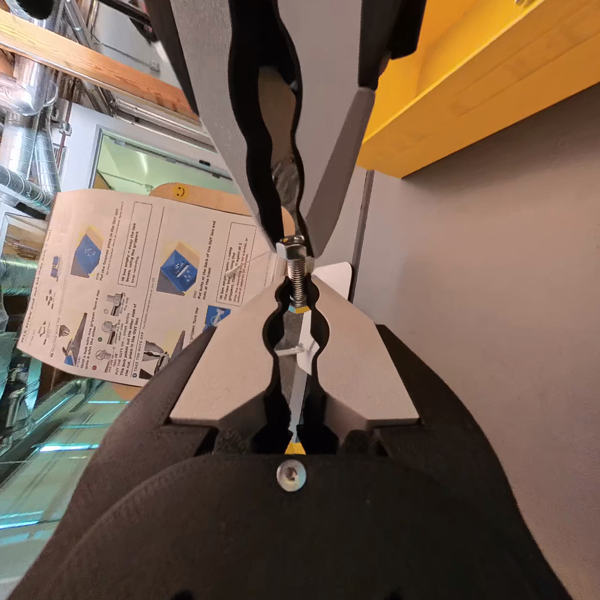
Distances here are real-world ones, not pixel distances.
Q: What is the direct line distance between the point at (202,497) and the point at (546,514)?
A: 0.26 m
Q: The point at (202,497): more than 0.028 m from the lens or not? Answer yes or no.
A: Yes
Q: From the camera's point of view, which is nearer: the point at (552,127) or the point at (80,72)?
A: The point at (552,127)
